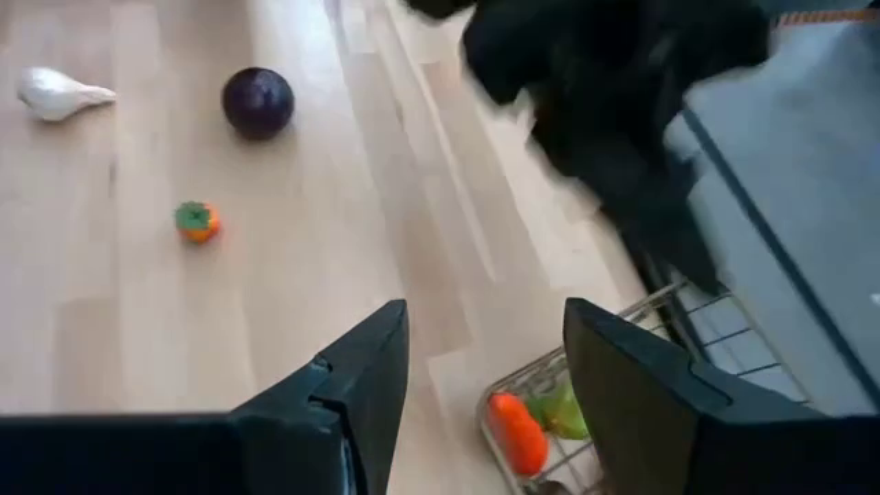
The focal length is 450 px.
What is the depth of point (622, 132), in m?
0.181
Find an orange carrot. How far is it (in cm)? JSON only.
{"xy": [514, 426], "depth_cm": 27.5}
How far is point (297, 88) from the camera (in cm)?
50.1
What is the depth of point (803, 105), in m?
2.108
